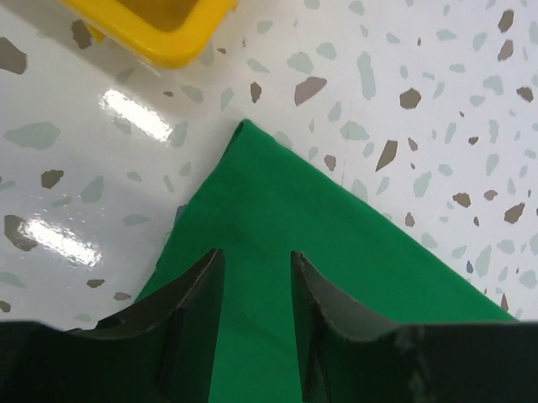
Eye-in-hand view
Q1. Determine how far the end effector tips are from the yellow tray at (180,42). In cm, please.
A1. roughly 9.7 cm

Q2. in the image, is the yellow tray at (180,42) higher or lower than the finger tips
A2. higher

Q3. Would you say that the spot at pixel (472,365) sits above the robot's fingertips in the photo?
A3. no

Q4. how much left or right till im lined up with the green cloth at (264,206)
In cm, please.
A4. 0.2 cm right

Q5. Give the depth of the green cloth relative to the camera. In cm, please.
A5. roughly 21.0 cm

